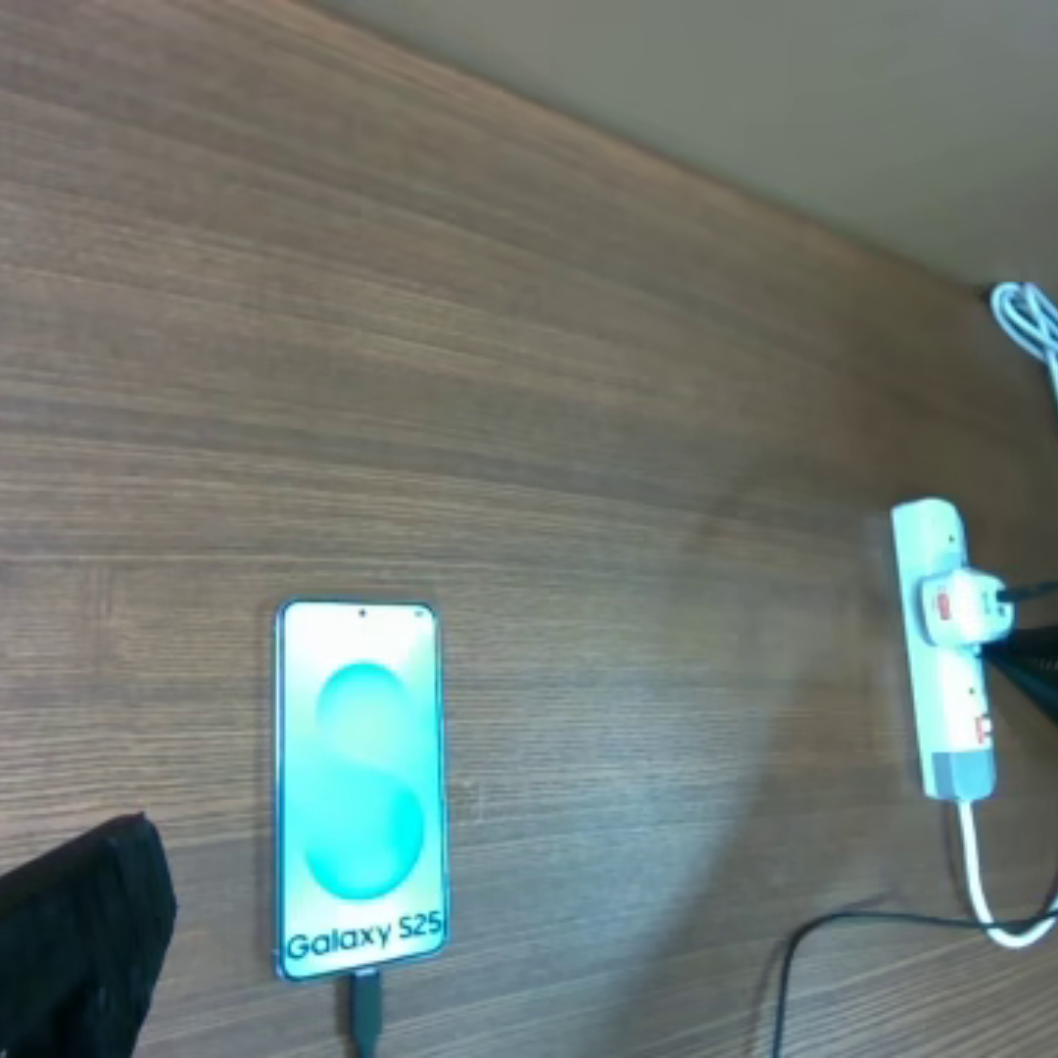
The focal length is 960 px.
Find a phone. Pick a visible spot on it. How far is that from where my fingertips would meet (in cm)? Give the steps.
Where the fingertips would meet: pixel (636, 868), depth ≈ 9.5 cm
Phone: pixel (360, 806), depth ≈ 38.2 cm
Ahead = object depth - fingertip depth = 38.2 - 9.5 = 28.7 cm
Right of the fingertips ≈ -11.4 cm
Down from the fingertips ≈ 7.7 cm
Distance = sqrt(ahead^2 + right^2 + down^2) = sqrt(28.7^2 + (-11.4)^2 + 7.7^2) = 31.8 cm
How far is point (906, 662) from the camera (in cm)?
64.6
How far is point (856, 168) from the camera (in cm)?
64.0
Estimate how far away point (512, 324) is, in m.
0.493
